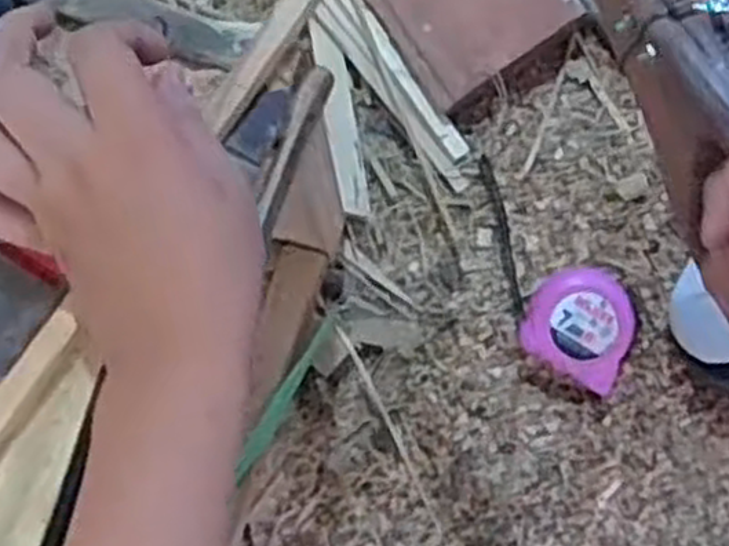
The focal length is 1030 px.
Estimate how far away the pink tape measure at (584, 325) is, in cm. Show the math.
Opposite edges: (608, 271), (555, 375)
Real span ~ 8.8 cm
Span in pixels = sqrt((608 - 555)**2 + (375 - 271)**2) = 117 px
Distance from the camera = focal length * real span / span in pixels = 1030 * 8.8 / 117 = 77.5 cm
